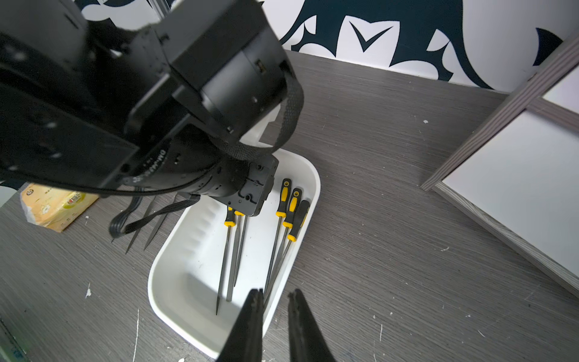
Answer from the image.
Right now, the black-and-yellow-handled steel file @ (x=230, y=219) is 241mm from the gripper tips.
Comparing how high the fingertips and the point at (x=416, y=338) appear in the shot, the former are higher.
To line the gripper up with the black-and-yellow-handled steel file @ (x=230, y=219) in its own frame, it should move 80mm to the left and 105mm down.
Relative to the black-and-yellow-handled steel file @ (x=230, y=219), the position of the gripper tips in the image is lower.
